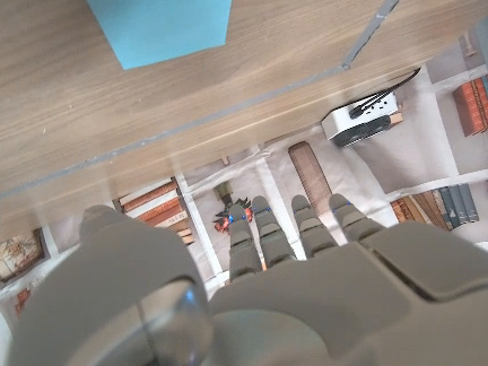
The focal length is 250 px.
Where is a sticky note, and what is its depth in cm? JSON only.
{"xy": [162, 22], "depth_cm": 15.2}
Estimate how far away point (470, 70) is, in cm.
53.8
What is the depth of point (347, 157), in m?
0.589
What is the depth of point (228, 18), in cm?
17.1
